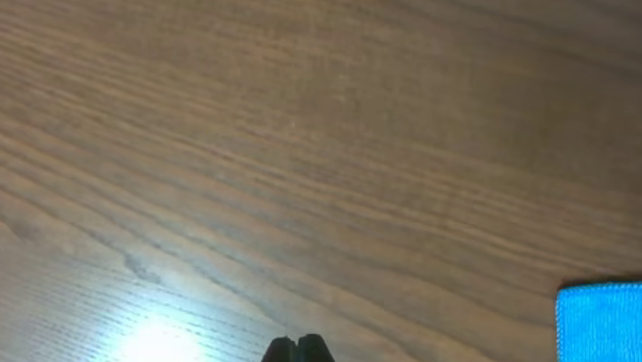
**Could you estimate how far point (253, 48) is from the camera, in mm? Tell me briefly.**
Relative to the camera, point (253, 48) sits at a depth of 277 mm.

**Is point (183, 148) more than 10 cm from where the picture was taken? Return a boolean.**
true

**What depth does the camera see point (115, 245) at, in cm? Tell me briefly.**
Point (115, 245) is at a depth of 27.5 cm.

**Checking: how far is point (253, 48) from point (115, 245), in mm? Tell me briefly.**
As the crow flies, point (253, 48) to point (115, 245) is 150 mm.

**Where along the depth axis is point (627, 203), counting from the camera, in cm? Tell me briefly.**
The distance from the camera to point (627, 203) is 26.1 cm.

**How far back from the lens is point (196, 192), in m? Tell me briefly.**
Along the camera's viewing axis, point (196, 192) is 0.274 m out.

